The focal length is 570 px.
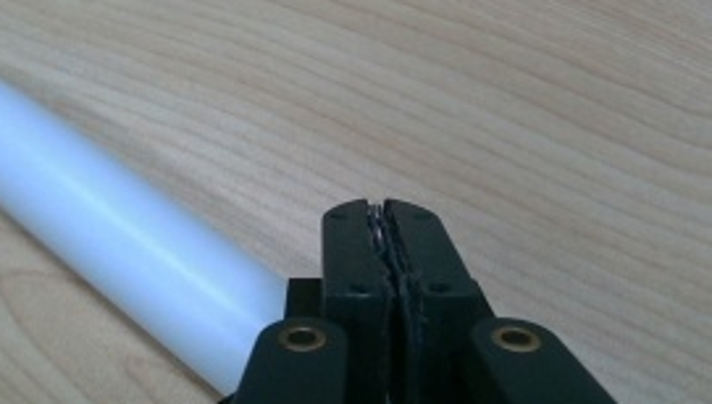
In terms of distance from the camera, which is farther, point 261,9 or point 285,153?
point 261,9

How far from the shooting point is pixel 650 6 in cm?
17.2

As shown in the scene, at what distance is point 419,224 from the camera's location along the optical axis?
0.094m

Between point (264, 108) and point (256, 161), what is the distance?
1.7 centimetres

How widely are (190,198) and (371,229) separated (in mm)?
63

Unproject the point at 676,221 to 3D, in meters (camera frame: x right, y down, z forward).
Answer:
(0.076, 0.005, 0.140)

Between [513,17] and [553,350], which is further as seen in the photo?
[513,17]

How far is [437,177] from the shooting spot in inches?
5.68

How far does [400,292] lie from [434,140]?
74 mm

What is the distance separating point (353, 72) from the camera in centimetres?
15.9

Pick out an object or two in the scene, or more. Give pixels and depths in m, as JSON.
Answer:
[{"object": "white electric toothbrush", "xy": [61, 203], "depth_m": 0.125}]

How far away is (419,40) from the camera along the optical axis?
16.4 centimetres

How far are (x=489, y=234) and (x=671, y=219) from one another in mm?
44

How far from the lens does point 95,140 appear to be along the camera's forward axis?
14.8 cm

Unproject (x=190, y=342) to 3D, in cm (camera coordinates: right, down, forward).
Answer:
(-2.9, 2.5, 9.8)

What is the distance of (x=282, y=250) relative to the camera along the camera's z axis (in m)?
0.135

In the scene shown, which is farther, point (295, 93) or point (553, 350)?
point (295, 93)

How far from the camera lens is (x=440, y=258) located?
0.276 feet
